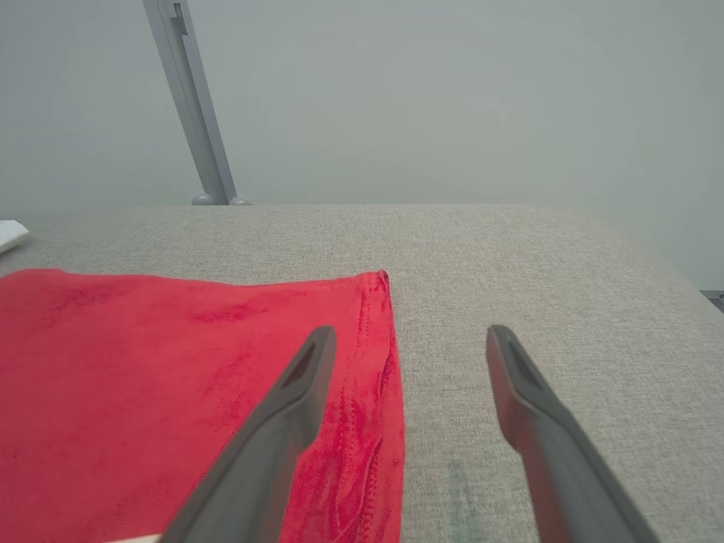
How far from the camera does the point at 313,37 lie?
20.29 inches

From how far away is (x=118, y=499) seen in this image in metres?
0.12

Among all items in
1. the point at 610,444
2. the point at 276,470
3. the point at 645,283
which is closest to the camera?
the point at 276,470

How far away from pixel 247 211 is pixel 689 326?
34.1cm

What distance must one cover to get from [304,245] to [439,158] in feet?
1.26

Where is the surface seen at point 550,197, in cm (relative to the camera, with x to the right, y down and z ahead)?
(31.7, -12.4, 60.5)

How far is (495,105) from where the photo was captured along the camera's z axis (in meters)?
0.54

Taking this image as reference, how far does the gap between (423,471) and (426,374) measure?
0.156ft

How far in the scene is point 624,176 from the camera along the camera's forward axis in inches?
22.43

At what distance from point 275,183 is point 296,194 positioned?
1.38 inches

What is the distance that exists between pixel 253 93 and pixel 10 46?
1.090 ft

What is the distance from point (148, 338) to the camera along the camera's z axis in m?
0.18

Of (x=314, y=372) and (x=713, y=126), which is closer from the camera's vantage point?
(x=314, y=372)

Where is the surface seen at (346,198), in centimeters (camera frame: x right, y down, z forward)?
(-2.5, -12.1, 64.1)

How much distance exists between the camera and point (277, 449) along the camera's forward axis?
0.07 meters

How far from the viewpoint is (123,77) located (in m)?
0.57

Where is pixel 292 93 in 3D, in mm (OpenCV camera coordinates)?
(-95, -250, 557)

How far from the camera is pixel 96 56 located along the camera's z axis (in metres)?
0.56

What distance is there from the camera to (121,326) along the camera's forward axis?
18.7 cm

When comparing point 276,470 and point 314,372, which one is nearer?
point 276,470

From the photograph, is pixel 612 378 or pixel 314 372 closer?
pixel 314 372

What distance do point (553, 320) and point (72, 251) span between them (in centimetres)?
32.1

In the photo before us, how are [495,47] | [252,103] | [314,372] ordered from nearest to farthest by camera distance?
[314,372]
[495,47]
[252,103]
